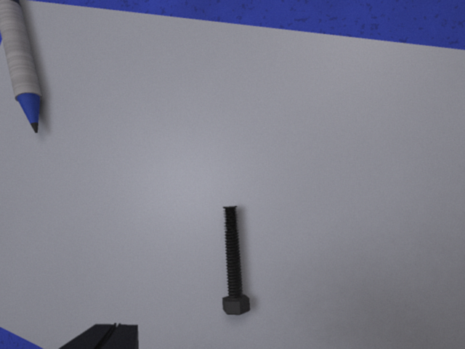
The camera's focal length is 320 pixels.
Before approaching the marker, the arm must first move 0.138m left and 0.109m up.
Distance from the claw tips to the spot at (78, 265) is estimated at 0.172m.
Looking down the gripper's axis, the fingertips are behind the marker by 0.180m.
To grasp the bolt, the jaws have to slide right.
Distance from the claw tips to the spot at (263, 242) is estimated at 0.125m.
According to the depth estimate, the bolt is 0.200m from the camera.
